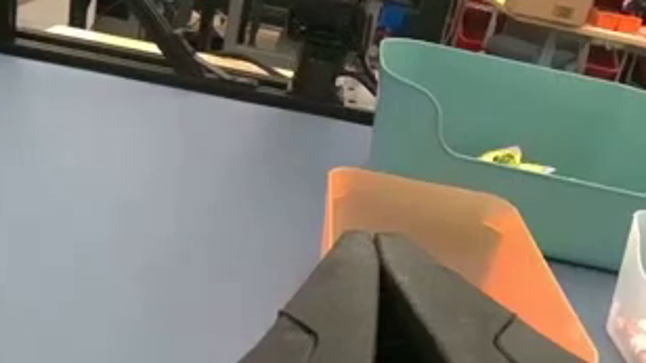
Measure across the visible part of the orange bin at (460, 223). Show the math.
Physical size ≈ 15.7 cm
Opposite edges: (328, 188), (561, 288)
Size in the image = √((561 - 328)² + (288 - 188)²) = 254 px
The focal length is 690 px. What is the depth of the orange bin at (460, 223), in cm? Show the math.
Depth = focal length · physical size / size in the image = 690 · 15.7 / 254 = 42.6 cm
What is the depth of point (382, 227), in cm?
45.8
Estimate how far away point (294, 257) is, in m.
0.468
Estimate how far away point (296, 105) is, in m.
0.745
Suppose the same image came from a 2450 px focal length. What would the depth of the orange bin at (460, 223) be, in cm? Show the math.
Depth = focal length · physical size / size in the image = 2450 · 15.7 / 254 = 151.4 cm
